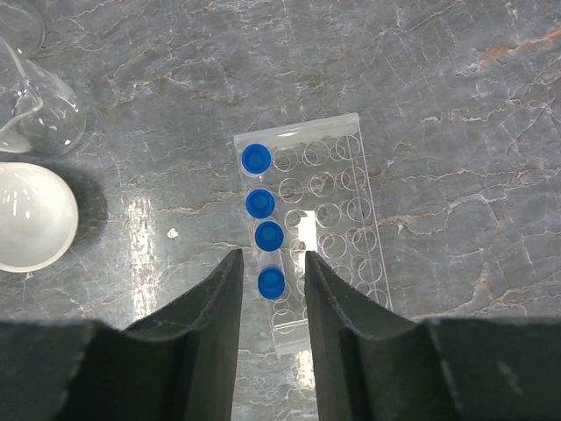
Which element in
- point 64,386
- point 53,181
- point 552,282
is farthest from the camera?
point 552,282

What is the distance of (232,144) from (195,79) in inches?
1.95

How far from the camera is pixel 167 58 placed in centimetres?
22.7

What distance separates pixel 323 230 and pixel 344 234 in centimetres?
1.5

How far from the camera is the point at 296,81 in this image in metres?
0.233

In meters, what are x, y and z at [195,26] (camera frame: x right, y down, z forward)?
(-0.056, -0.123, 0.228)

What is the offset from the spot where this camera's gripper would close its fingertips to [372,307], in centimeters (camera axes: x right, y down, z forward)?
(2.6, 0.4, -6.2)

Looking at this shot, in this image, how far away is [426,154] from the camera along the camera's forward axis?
0.240 metres

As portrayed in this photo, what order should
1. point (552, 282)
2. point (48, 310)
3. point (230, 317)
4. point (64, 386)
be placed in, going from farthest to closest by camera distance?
point (552, 282)
point (48, 310)
point (230, 317)
point (64, 386)

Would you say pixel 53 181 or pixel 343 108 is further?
pixel 343 108

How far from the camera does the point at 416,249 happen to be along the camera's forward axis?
0.242 metres

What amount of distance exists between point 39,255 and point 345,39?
9.53 inches

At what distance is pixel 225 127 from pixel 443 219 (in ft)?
0.542

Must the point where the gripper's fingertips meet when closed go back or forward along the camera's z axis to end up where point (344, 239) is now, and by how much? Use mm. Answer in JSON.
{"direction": "forward", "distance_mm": 89}

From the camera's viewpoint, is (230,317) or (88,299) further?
(88,299)

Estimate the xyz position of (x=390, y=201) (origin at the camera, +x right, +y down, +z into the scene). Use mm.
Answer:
(78, -7, 240)

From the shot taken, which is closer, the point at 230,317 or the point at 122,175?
the point at 230,317

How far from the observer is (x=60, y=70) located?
0.731 ft

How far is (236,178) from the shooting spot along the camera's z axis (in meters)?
0.232

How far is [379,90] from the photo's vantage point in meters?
0.237

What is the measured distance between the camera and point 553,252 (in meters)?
0.249

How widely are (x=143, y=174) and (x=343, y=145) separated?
0.448ft

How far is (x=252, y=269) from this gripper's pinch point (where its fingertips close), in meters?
0.090

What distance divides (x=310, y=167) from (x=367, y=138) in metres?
0.045

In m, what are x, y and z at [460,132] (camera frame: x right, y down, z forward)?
(0.129, -0.056, 0.242)

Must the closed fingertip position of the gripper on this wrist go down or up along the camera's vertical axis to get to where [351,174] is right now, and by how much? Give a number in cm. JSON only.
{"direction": "up", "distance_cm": 4.6}

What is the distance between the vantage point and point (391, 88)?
0.237 meters
